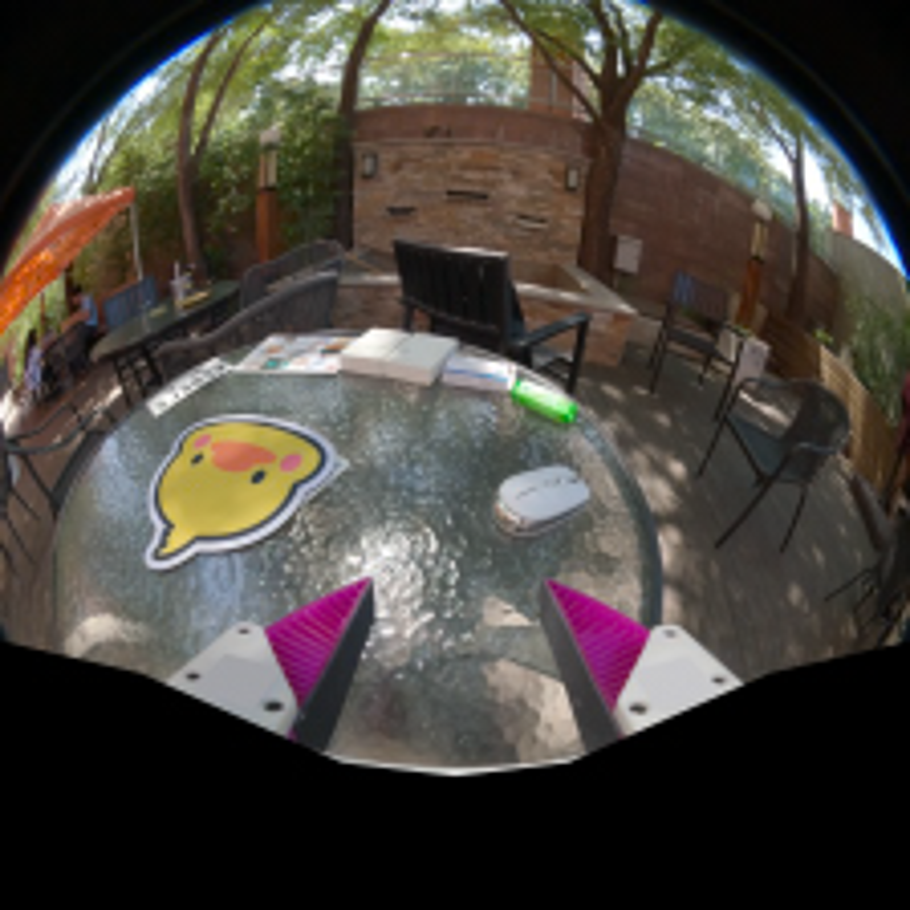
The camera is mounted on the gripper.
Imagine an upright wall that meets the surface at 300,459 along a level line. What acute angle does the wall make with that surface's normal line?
0 degrees

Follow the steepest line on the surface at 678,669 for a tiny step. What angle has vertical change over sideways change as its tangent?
38 degrees

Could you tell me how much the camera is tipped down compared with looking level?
40 degrees

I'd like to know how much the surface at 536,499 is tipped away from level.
10 degrees

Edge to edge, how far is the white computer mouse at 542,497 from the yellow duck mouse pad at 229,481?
6 inches

